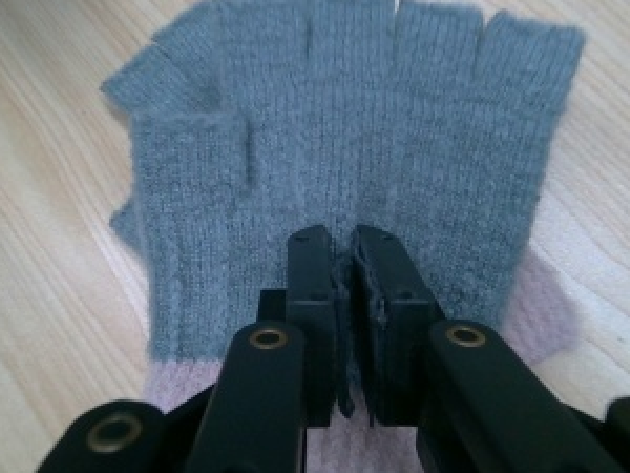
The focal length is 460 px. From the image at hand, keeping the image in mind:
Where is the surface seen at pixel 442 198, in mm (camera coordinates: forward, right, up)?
(103, 28, 9)

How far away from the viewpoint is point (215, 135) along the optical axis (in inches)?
4.05

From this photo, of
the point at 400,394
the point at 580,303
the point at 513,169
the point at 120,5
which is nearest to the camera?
the point at 400,394

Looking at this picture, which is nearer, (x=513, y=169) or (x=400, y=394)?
(x=400, y=394)

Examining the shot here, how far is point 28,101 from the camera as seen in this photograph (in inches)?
6.19

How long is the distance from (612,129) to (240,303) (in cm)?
13.0

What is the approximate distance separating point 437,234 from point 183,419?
0.221 ft

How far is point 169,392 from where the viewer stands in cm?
13.5

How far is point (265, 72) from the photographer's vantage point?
10.9 cm

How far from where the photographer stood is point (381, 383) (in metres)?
0.077

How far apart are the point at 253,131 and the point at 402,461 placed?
100 mm

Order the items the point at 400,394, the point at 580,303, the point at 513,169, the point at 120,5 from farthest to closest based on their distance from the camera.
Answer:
1. the point at 120,5
2. the point at 580,303
3. the point at 513,169
4. the point at 400,394

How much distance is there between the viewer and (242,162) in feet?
0.339

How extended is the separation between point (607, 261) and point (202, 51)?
14.1 cm

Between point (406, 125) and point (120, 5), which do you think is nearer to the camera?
point (406, 125)

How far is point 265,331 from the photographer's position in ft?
0.235

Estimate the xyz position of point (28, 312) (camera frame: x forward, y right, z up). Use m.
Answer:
(0.146, -0.094, -0.025)

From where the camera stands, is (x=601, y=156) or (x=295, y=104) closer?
(x=295, y=104)

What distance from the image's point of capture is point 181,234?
4.08 inches

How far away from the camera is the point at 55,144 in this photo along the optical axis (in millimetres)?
154

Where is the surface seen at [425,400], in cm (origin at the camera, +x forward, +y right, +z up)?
(7.4, 1.8, -2.7)

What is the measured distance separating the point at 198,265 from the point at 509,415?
7.2 cm

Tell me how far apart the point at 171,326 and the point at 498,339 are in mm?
70
